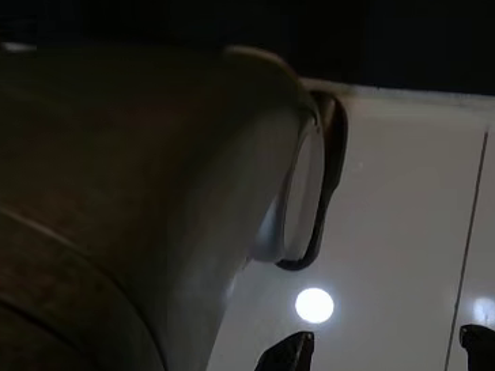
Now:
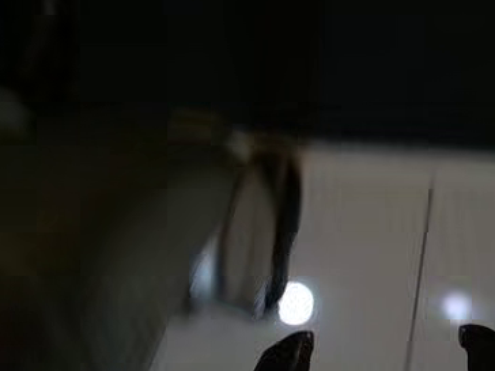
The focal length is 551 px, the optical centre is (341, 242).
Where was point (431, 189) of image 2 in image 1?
[489, 138]
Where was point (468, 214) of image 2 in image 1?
out of view
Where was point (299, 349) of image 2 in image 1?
on the gripper
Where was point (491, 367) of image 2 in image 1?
on the gripper
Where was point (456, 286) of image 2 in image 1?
out of view
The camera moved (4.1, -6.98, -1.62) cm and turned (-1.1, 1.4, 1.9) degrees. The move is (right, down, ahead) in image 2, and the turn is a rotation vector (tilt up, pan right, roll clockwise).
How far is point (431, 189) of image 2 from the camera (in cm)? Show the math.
Match in image 1: (489, 138)
Lens distortion: small
With the camera's turn undone = (489, 138) rotated by (1.1, -1.4, -1.9) degrees = (472, 123)
Shift in y = 123 − 189 = -66 px
Pixels from centre = 123 − 242 = -119 px
Depth = (focal length × move down − pixels from centre × move ahead) / shift = (551 × (-6.98) − (-119) × (-1.62)) / (-66) = (-3845.98 − 192.78) / (-66) = -4038.76 / (-66) = 61.2 cm
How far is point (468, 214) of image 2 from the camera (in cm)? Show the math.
Match in image 1: out of view, so can't triangulate
Depth ≈ 61.3 cm
